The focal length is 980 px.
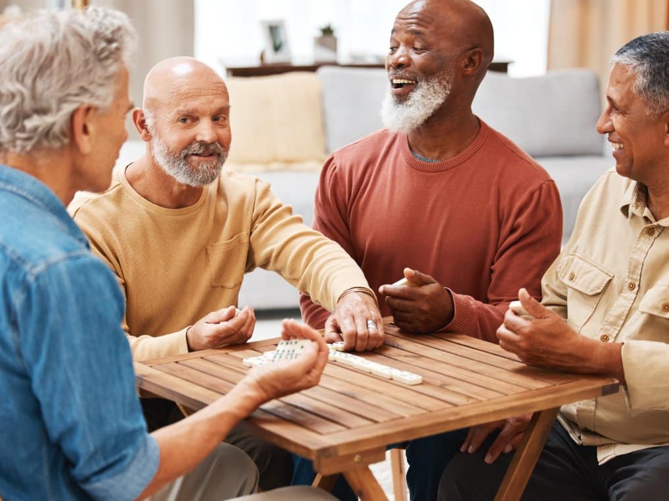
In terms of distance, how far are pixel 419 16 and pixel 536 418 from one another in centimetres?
113

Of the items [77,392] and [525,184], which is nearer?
[77,392]

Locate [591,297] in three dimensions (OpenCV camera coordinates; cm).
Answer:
(52, 10, 201)

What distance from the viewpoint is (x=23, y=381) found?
119 cm

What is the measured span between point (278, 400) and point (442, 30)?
1215 millimetres

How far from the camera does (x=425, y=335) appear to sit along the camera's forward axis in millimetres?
1980

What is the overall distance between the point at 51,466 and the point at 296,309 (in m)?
3.51

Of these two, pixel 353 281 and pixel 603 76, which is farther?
pixel 603 76

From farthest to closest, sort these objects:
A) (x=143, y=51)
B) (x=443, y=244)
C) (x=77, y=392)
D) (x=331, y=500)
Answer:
(x=143, y=51) → (x=443, y=244) → (x=331, y=500) → (x=77, y=392)

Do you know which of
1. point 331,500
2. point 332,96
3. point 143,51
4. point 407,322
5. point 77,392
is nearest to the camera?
point 77,392

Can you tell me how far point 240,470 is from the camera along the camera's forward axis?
6.00ft

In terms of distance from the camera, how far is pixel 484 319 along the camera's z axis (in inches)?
83.1

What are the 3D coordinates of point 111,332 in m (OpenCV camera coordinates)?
(-0.28, 0.10, 1.21)

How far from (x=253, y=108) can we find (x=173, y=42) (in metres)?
1.27

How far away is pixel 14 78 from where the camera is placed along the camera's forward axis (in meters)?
1.26

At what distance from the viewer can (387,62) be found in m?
2.51

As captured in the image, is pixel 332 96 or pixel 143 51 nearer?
pixel 332 96

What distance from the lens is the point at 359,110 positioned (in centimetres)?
501

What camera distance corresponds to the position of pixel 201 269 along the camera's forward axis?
2.15 meters

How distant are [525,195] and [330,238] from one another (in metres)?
0.50

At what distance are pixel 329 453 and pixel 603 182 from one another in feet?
3.53

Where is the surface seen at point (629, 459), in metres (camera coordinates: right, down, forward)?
(0.55, 0.39, 1.84)

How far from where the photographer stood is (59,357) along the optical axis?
116cm
